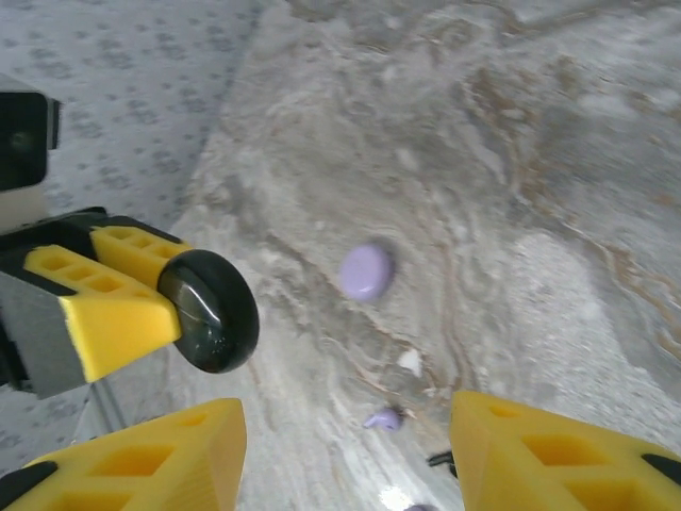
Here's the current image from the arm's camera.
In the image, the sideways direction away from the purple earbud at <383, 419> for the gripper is left.
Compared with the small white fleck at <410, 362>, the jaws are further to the left in the image.
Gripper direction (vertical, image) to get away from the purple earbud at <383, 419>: up.
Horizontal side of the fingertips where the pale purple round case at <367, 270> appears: right
